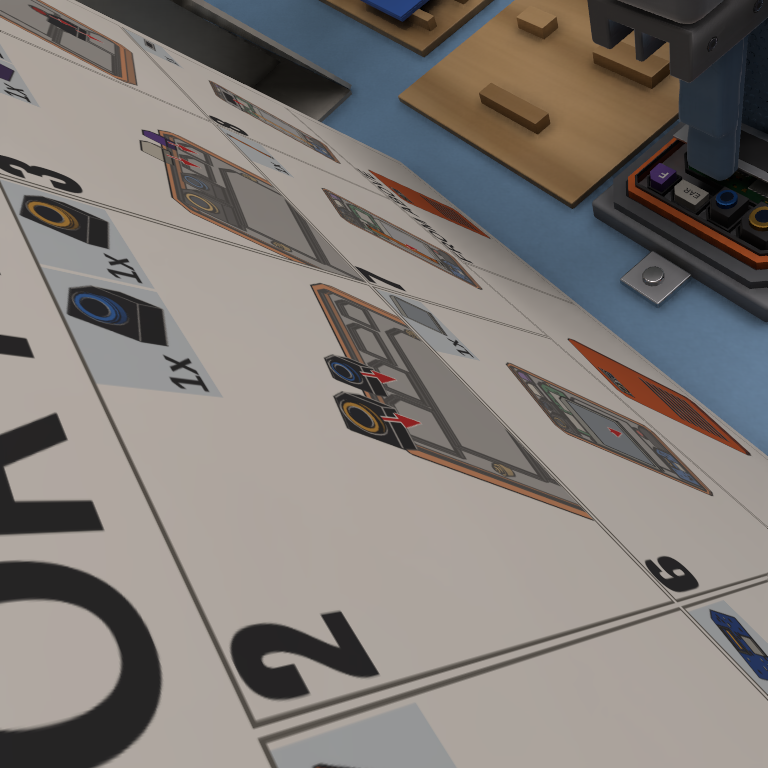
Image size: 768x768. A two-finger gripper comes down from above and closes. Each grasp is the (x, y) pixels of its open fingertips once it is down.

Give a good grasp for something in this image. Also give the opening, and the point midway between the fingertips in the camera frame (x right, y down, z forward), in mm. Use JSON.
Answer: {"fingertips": [[517, 43], [558, 6]], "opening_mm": 35, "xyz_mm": [97, -225, 450]}

